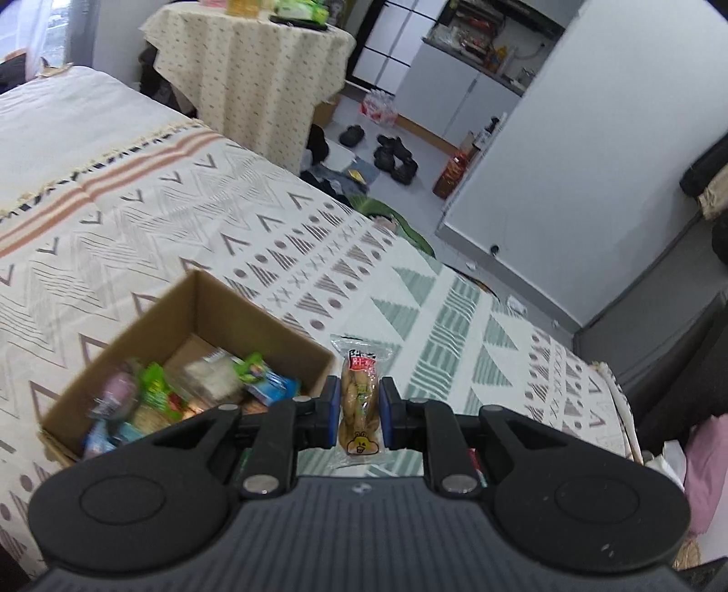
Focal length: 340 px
does the camera sit more than 0.9 meters from the spot at pixel (315, 250) -> Nope.
does the camera sit more than 0.8 meters from the spot at pixel (521, 370) -> Nope.
does the camera sit more than 1 meter from the spot at pixel (508, 375) -> Nope.
does the camera sit more than 0.8 meters from the spot at pixel (537, 366) -> Nope.
